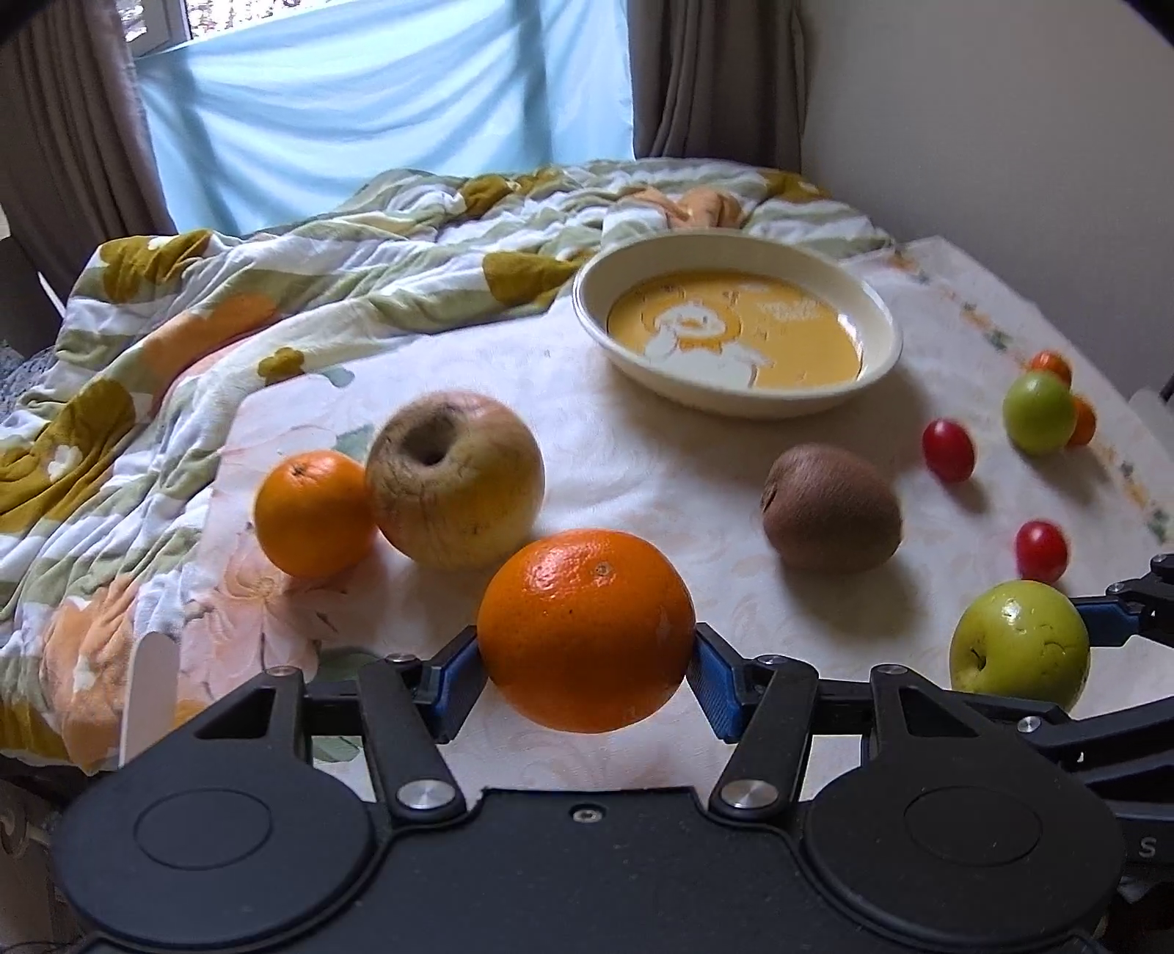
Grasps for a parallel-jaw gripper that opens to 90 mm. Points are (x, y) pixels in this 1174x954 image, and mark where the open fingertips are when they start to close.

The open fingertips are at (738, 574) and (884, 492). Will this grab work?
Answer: Yes

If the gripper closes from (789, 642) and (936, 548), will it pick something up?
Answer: No

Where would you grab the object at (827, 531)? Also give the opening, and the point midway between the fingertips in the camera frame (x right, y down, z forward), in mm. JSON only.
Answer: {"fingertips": [[721, 514], [911, 517]], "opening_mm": 90, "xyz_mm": [100, 2, 217]}

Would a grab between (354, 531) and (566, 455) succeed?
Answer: Yes

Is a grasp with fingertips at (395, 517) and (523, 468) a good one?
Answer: No

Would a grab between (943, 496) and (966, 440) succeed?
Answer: Yes

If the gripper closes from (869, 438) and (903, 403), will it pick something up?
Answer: No

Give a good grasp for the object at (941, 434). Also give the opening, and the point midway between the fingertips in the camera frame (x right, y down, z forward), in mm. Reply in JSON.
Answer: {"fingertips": [[914, 413], [971, 513]], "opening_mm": 71, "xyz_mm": [183, -27, 239]}

